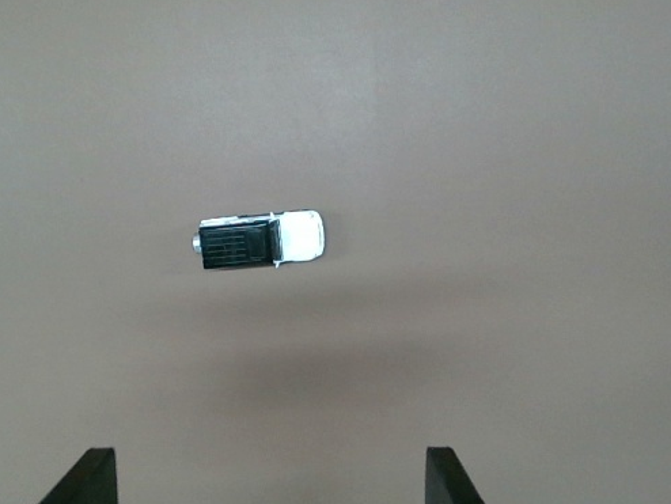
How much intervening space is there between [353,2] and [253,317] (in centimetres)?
34.1

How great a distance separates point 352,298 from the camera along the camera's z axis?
57.1 centimetres

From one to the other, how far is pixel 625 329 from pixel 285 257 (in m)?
0.37

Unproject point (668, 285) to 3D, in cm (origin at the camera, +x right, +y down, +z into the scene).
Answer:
(35.2, 3.6, 57.3)

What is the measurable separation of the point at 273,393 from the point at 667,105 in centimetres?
50.6

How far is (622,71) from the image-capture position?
1.771 feet

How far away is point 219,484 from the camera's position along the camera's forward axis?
60.0 centimetres

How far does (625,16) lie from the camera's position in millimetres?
532

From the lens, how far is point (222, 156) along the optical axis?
1.793ft

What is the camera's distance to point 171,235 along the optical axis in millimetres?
558

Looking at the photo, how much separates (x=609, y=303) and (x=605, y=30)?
278 mm

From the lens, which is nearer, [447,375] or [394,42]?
[394,42]

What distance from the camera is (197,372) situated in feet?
1.91

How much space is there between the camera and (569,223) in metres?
0.56

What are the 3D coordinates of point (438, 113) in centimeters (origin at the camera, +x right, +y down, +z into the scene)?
(10.3, -14.1, 54.3)

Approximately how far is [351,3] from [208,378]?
0.42m

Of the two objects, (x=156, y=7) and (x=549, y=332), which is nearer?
(x=156, y=7)

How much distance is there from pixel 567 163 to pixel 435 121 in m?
0.14

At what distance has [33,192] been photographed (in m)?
0.55

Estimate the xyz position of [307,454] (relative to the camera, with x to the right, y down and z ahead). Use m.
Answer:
(-0.032, 0.231, 0.596)
